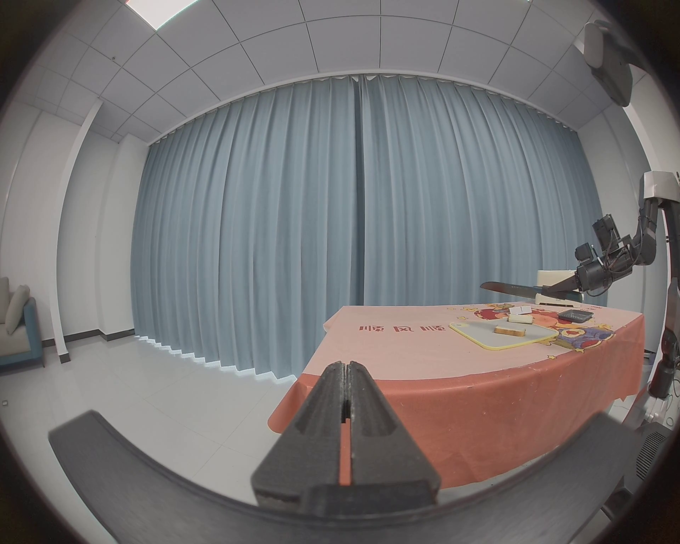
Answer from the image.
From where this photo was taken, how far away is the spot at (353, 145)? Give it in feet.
4

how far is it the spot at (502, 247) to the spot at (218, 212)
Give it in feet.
8

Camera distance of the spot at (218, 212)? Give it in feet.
5

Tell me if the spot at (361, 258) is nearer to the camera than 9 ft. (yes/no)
Yes.

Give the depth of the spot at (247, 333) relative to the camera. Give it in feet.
5

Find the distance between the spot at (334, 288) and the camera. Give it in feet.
4

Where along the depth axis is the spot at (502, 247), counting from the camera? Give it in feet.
4

